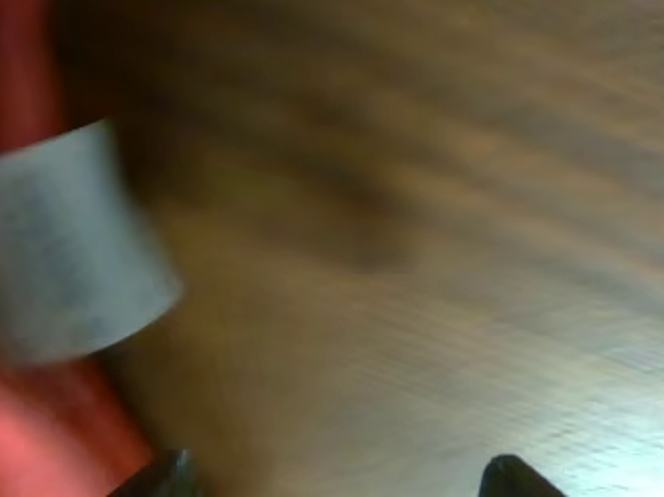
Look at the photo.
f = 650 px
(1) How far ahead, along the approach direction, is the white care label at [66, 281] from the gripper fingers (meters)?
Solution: 0.041 meters
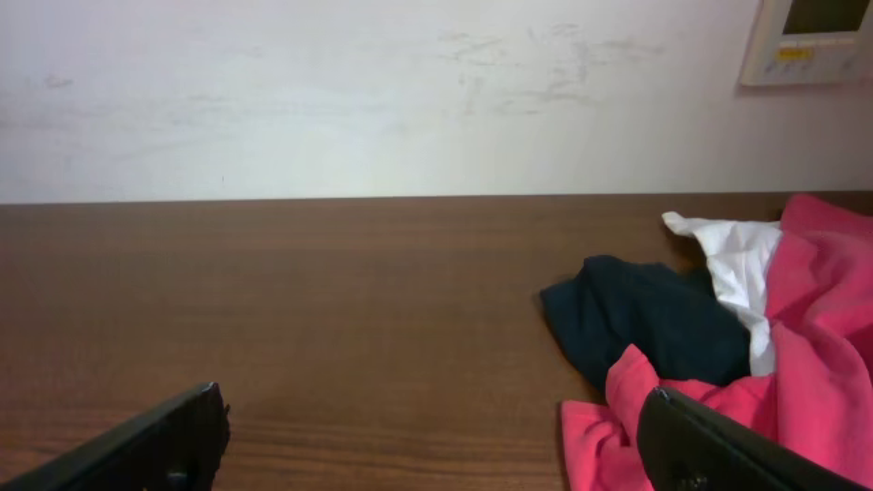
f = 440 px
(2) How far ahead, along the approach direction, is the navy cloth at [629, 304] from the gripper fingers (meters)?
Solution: 0.234 meters
